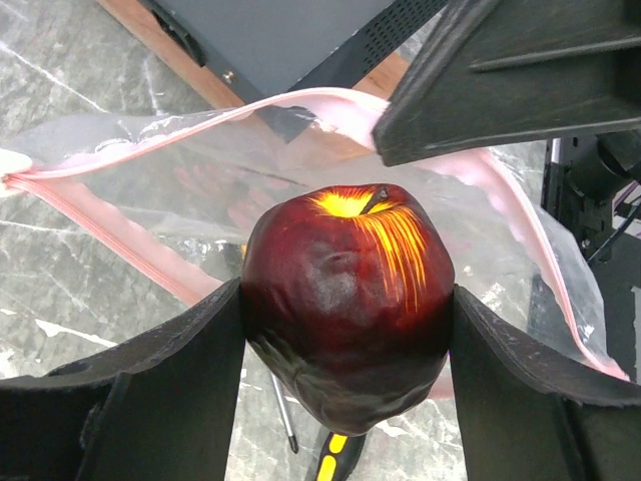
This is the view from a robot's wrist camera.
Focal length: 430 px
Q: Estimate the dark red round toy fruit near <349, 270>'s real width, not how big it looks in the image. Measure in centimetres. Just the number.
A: 6.5
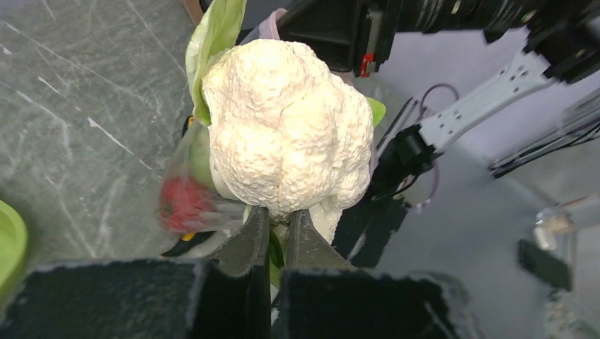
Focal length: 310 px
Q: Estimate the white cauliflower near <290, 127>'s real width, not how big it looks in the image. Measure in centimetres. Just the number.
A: 8.9
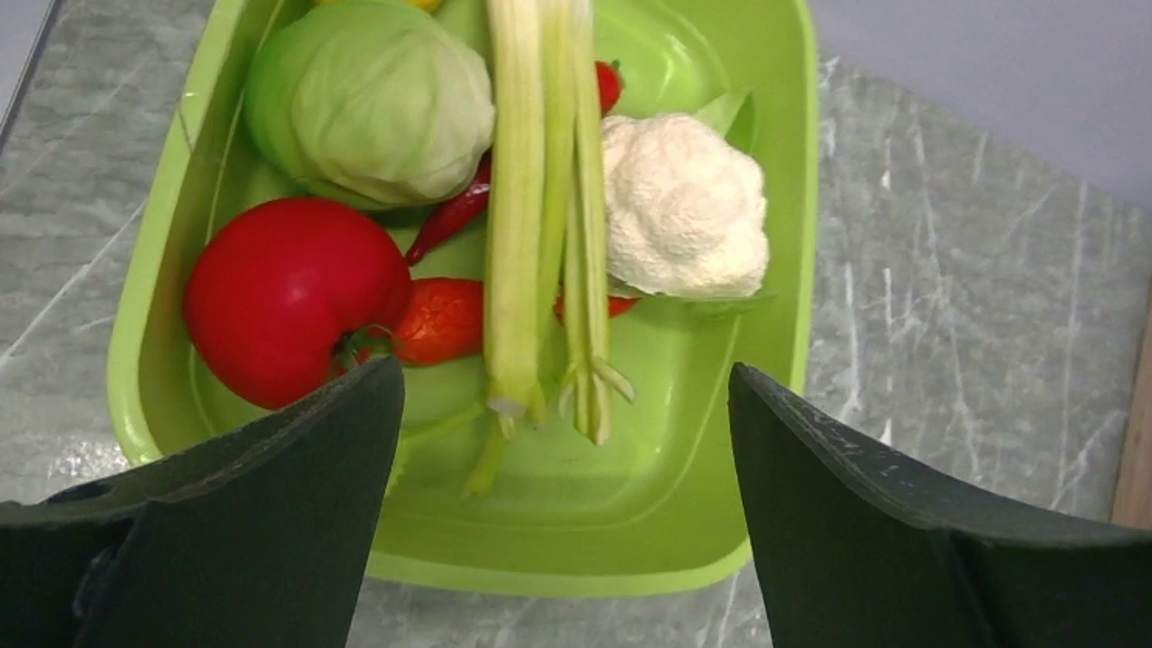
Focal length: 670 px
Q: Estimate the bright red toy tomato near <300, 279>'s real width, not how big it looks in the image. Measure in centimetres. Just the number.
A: 7.7
